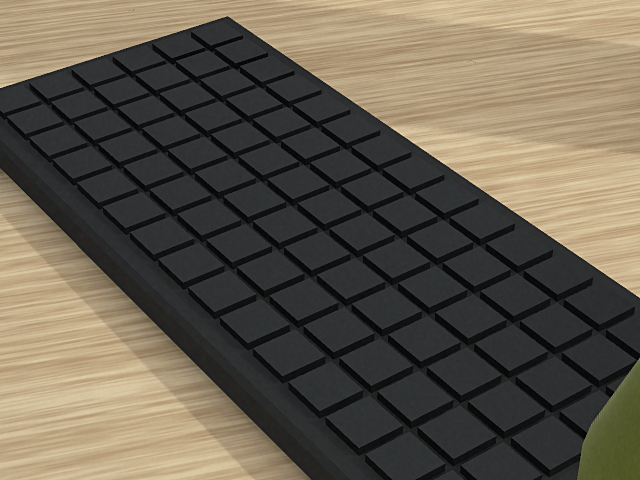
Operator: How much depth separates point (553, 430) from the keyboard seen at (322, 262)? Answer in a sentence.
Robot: The keyboard seen at (322, 262) is 2.6 inches farther back.
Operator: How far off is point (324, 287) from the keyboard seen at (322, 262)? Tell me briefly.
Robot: Around 0.4 inches, point to point.
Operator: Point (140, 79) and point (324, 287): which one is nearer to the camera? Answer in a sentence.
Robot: It's point (324, 287).
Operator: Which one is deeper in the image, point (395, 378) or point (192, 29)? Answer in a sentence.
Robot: Point (192, 29) is farther.
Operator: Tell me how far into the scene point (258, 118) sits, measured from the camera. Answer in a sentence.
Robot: Its depth is about 21.9 inches.
